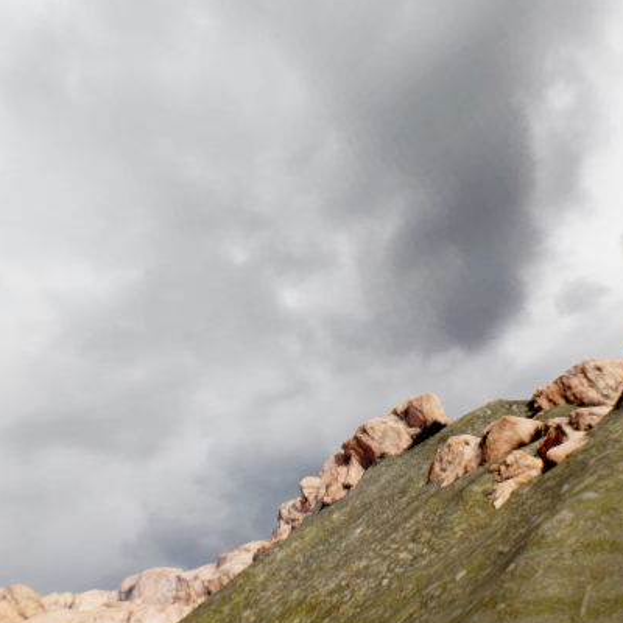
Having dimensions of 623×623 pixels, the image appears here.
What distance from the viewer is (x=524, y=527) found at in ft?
82.2

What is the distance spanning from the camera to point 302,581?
67792 millimetres

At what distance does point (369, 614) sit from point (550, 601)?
21631mm

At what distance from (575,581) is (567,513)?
18.2 ft

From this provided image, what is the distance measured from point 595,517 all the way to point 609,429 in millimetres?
15361

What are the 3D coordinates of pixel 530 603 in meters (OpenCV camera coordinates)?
(6.51, 8.66, 13.90)

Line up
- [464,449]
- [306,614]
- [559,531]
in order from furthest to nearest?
[464,449]
[306,614]
[559,531]

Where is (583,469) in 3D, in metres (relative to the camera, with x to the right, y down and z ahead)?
(14.88, 8.68, 25.37)

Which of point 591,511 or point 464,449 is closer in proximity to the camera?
point 591,511

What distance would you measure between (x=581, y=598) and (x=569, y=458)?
64.8 feet

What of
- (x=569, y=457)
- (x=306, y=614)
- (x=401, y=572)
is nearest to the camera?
(x=569, y=457)

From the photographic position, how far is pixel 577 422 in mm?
51681

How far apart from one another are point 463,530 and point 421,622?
26.0 meters

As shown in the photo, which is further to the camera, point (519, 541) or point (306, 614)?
point (306, 614)

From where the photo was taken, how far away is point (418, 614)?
24.7 m

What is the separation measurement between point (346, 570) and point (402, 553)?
820cm

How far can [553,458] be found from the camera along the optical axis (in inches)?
1228

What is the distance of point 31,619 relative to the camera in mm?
83500

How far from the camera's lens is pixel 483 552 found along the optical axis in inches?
1069

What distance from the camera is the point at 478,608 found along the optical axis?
1561cm

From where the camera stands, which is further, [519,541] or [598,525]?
[519,541]

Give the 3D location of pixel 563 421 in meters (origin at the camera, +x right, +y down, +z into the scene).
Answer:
(29.07, 12.76, 53.85)

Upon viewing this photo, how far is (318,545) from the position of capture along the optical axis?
3145 inches
